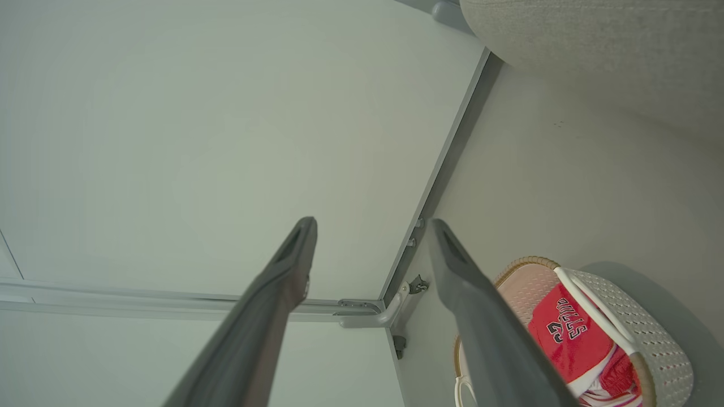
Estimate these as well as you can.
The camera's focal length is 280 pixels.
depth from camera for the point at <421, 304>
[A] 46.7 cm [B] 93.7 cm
B
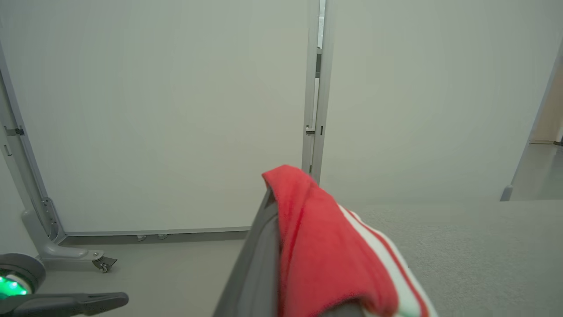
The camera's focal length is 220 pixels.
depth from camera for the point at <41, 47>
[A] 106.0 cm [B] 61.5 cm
B
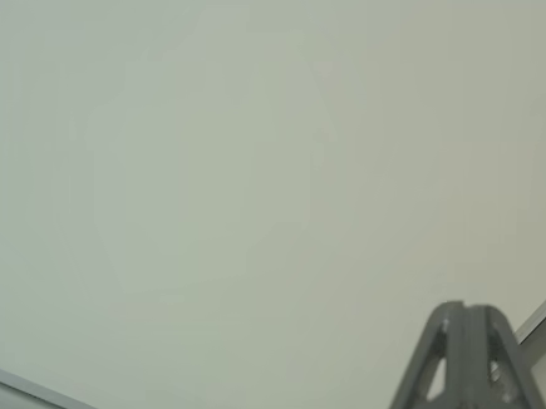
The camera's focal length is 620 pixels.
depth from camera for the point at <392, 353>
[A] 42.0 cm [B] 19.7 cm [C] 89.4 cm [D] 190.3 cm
C
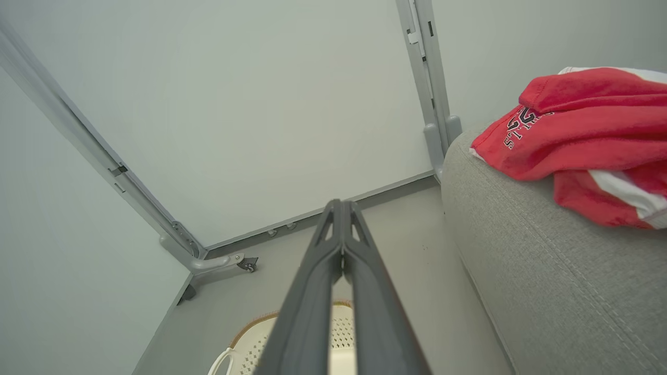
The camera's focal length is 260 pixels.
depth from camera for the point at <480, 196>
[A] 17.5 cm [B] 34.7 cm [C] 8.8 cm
B
